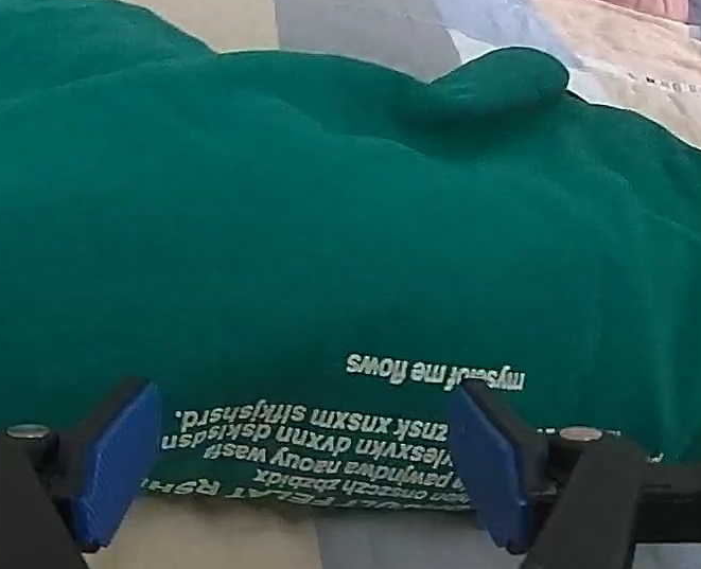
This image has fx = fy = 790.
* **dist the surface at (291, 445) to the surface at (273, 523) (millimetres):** 53
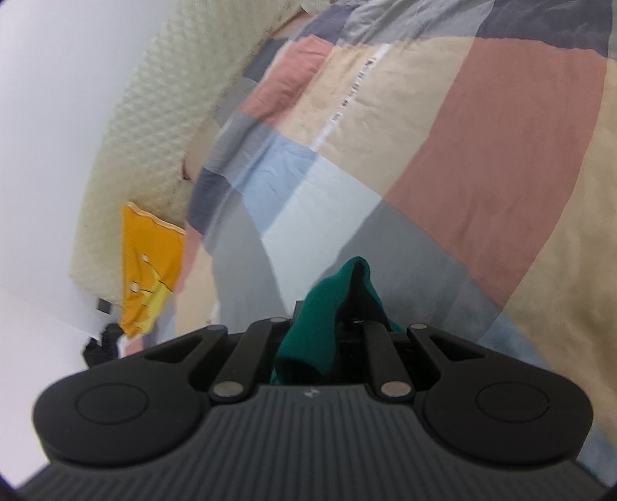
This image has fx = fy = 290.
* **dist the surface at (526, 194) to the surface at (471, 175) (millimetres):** 55
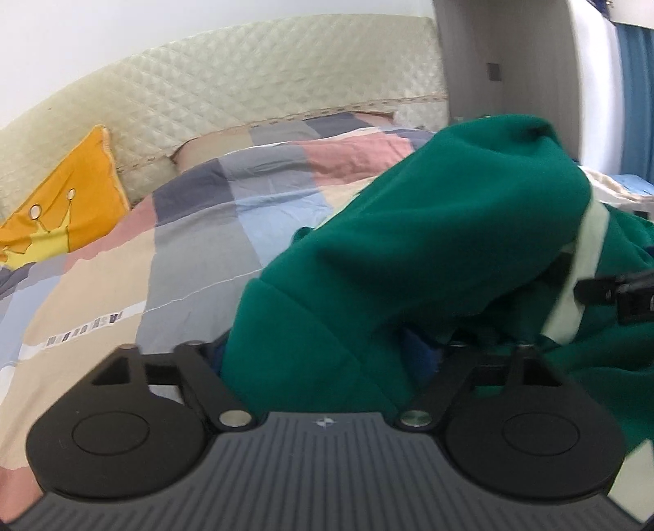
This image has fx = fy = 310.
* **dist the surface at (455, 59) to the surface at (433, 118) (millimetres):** 294
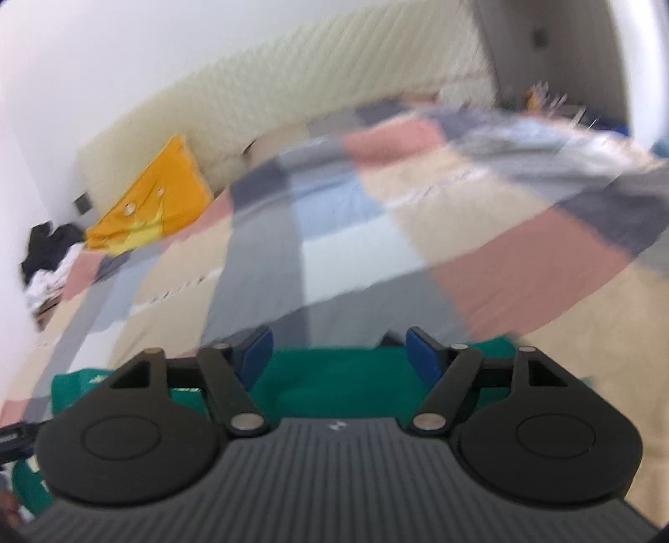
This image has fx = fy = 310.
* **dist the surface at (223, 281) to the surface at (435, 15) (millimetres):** 1168
